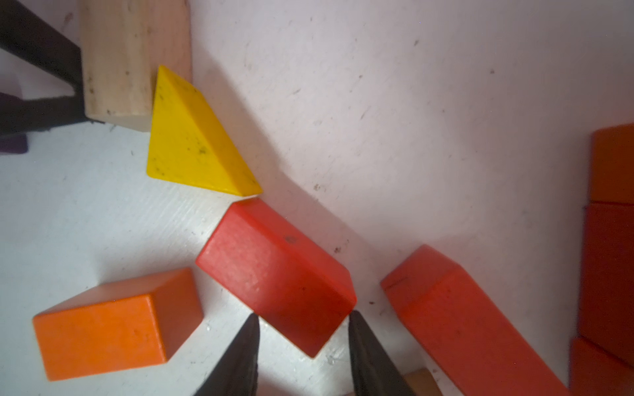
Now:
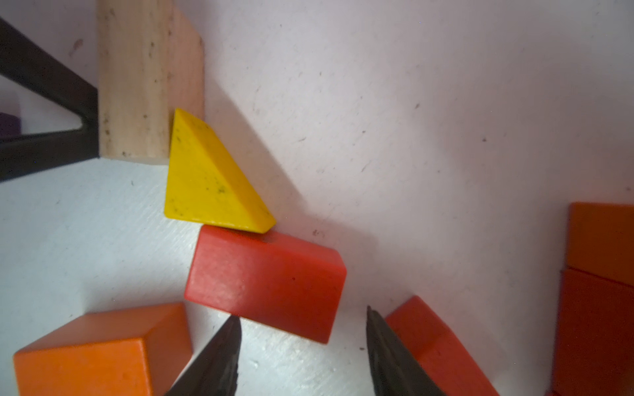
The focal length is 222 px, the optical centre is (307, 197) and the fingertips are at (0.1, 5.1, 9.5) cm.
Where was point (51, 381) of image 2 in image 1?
[69, 340]
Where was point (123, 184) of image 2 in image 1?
[123, 155]
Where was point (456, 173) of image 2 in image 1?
[462, 111]
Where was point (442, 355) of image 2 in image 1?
[452, 293]
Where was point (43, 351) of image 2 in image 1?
[59, 312]
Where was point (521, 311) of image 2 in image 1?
[541, 253]
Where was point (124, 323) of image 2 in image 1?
[134, 286]
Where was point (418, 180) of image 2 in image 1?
[421, 122]
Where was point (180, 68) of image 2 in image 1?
[162, 24]
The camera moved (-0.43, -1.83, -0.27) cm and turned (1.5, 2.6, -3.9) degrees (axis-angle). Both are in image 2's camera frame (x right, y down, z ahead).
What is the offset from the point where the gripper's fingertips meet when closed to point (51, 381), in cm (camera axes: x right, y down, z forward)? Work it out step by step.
Same point in image 1: (69, 340)
Lens distortion: small
Without the rotation = (69, 340) rotated by (-1.5, -2.6, 3.9) degrees = (31, 338)
Parallax in y = 338 − 381 = -43 px
Pixels from centre = 338 − 197 = 141 px
Depth = (focal length × move down − pixels from centre × move ahead) / parallax = (222 × (-1.83) − 141 × (-0.27)) / (-43) = (-406.26 − (-38.07)) / (-43) = -368.19 / (-43) = 8.6 cm
Right of the camera ≈ -9.9 cm
Down from the camera ≈ 6.6 cm
Offset = (right, down, depth) − fingertips = (-9.9, 6.6, 8.6) − (0.1, 5.1, 9.5) = (-10.0, 1.5, -0.9) cm
Between the fingers? no
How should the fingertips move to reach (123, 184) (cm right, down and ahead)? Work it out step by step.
Same point in image 1: (123, 155)
Lens distortion: small
Without the rotation = (123, 155) rotated by (-1.5, -2.6, 3.9) degrees = (110, 146)
Parallax in y = 146 − 184 = -38 px
Pixels from centre = 146 − 197 = -51 px
Depth = (focal length × move down − pixels from centre × move ahead) / parallax = (222 × (-1.83) − (-51) × (-0.27)) / (-38) = (-406.26 − 13.77) / (-38) = -420.03 / (-38) = 11.1 cm
Right of the camera = (x − centre x) × depth / focal length = (123 − 307) × 11.1 / 222 = -9.2 cm
Down from the camera = (y − centre y) × depth / focal length = (184 − 197) × 11.1 / 222 = -0.6 cm
Offset = (right, down, depth) − fingertips = (-9.2, -0.6, 11.1) − (0.1, 5.1, 9.5) = (-9.3, -5.7, 1.6) cm
Between the fingers? no
